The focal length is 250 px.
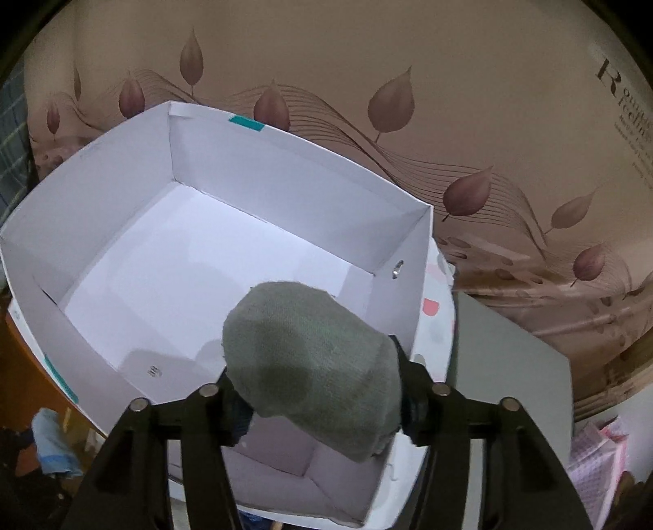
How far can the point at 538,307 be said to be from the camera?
344 mm

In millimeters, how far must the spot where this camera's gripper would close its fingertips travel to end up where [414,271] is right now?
87

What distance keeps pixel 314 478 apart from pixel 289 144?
0.892 ft

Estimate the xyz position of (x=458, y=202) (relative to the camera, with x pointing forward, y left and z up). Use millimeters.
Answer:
(314, -192, 106)

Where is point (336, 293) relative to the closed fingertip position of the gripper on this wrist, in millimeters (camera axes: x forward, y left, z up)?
(126, -11, 19)

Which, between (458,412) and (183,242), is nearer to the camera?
(458,412)

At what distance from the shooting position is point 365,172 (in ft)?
0.635

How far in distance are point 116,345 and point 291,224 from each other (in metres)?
0.217

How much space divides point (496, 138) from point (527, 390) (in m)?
0.406

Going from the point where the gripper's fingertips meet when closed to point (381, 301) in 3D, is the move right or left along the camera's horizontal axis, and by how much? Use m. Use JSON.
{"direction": "right", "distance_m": 0.049}

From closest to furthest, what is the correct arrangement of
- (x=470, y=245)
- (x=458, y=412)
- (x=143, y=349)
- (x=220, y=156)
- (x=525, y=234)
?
(x=458, y=412)
(x=143, y=349)
(x=220, y=156)
(x=525, y=234)
(x=470, y=245)

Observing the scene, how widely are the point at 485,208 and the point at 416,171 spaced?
115 millimetres

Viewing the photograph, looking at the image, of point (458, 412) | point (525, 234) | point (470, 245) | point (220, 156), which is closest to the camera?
point (458, 412)

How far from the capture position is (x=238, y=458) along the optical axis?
0.147 meters

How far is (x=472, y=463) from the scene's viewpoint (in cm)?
21.4

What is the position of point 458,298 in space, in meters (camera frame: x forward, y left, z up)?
(0.359, -0.212, -0.035)

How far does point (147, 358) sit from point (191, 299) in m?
0.070

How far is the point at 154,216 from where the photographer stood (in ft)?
0.780

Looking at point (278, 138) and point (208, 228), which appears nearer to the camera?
point (278, 138)

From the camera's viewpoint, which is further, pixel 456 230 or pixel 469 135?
pixel 456 230

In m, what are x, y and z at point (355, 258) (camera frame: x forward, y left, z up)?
(0.270, -0.033, 0.020)

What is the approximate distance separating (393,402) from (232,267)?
0.203 m

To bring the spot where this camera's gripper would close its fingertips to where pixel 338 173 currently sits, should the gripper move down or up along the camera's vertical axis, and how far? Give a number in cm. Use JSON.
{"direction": "up", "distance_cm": 12.5}

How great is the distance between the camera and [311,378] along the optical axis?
0.241 feet

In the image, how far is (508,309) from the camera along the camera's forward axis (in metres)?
0.382

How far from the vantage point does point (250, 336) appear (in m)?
0.075

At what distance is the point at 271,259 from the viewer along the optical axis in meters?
0.254
